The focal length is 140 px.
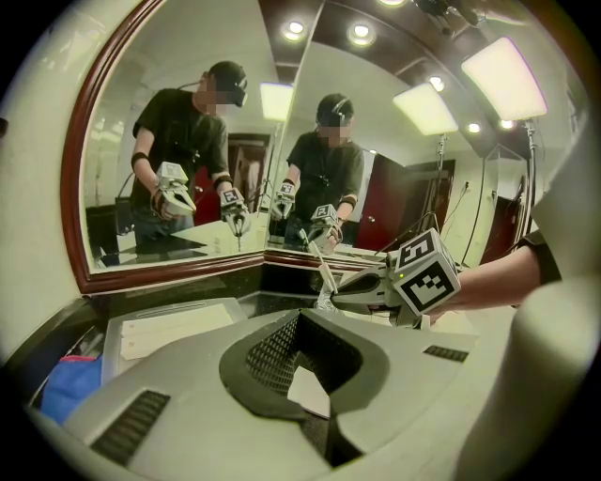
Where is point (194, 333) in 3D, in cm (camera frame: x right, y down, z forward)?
(-15.8, 15.0, 16.8)

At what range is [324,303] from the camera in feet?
1.125

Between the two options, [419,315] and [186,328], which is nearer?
[419,315]

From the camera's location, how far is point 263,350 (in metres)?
0.062

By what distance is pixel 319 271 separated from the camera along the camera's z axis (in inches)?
15.27

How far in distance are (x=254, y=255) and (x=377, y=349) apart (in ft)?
1.044

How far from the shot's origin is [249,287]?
352 millimetres

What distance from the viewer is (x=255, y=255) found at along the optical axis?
1.107 feet

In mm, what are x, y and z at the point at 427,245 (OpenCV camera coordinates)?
(163, 10, 139)

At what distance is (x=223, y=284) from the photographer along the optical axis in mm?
290

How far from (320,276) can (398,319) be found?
0.798 ft

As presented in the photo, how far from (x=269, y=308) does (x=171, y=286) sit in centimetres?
22.7

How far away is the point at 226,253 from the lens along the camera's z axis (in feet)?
0.924

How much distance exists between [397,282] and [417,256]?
4.0 cm

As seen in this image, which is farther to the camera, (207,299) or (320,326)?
(207,299)

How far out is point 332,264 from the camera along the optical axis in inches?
15.22
